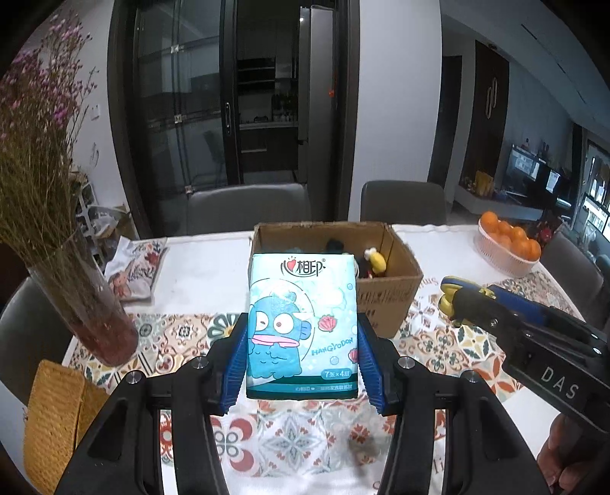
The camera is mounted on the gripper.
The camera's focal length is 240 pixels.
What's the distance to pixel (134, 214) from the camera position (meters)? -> Approximately 1.375 meters.
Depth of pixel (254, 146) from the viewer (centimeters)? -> Pixel (254, 146) sits about 293.6 centimeters away.
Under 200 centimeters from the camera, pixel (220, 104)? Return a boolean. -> true
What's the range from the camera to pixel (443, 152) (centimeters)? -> It's roughly 239.0 centimeters from the lens.
